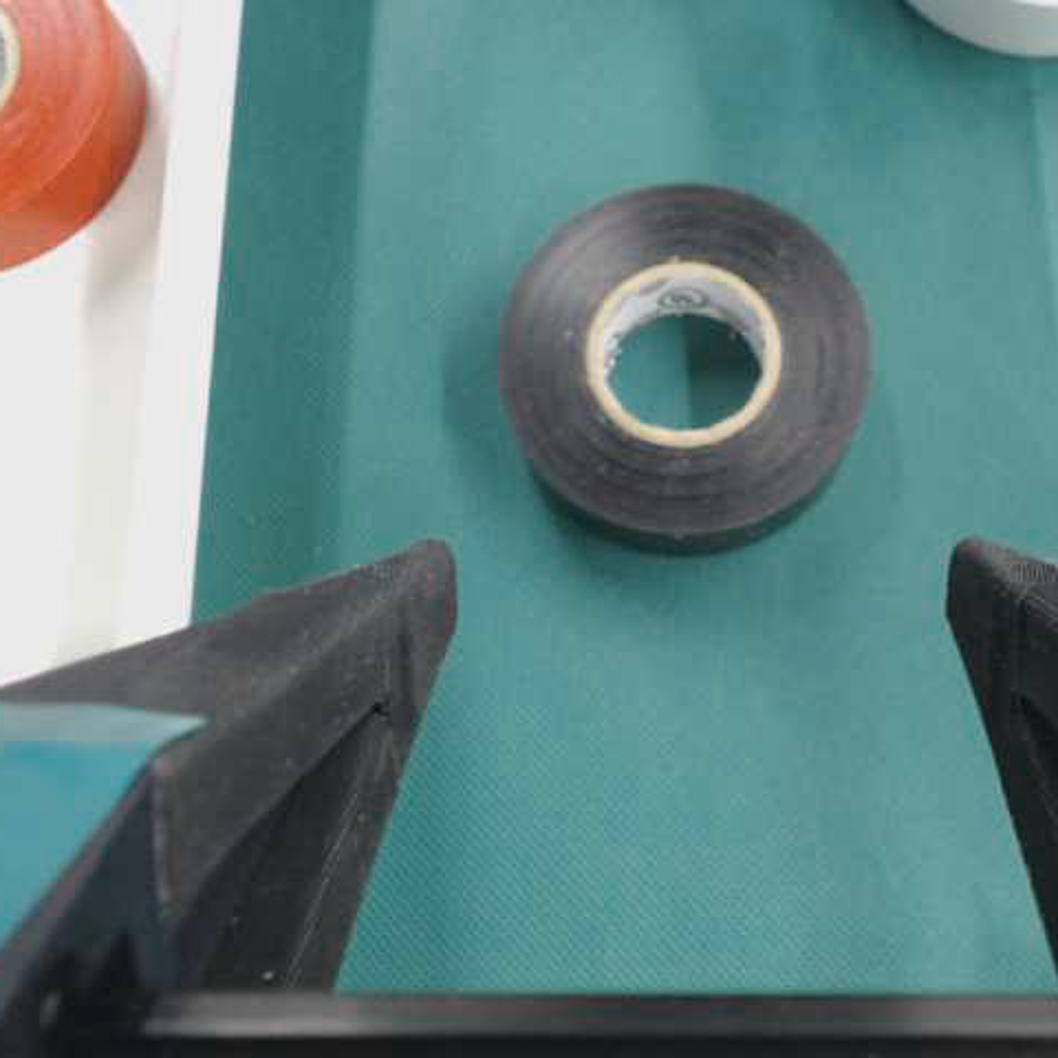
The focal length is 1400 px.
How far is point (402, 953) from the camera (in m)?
0.252
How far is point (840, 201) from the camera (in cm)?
29.0
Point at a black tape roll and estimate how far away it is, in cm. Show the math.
Location: (657, 252)
Edge pixels: (519, 282), (844, 445)
Apparent size = √((844 − 519)² + (445 − 282)²) = 364 px
Real size ≈ 6.9 cm
Depth = focal length × real size ÷ apparent size = 1400 × 6.9 ÷ 364 = 26.5 cm
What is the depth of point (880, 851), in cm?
25.5
